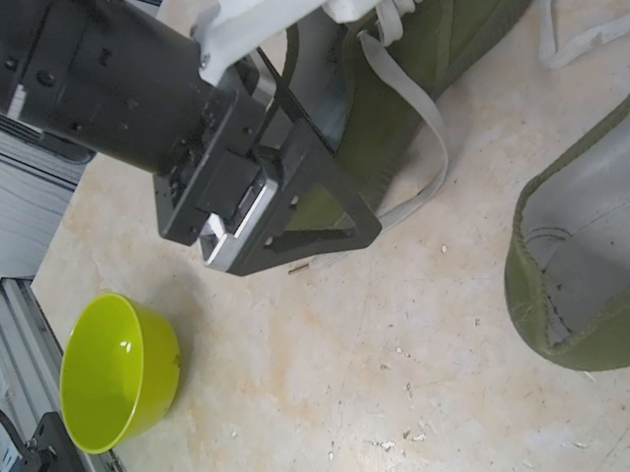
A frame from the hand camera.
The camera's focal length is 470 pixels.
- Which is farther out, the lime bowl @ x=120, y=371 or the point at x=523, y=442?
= lime bowl @ x=120, y=371
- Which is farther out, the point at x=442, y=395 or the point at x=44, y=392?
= point at x=44, y=392
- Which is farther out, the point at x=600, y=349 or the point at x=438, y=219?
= point at x=438, y=219
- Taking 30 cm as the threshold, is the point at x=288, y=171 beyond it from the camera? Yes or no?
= no
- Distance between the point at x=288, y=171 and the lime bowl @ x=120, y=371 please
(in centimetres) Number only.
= 32.3
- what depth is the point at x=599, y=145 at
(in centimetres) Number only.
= 17.8
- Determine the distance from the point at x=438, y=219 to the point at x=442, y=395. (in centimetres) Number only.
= 9.6
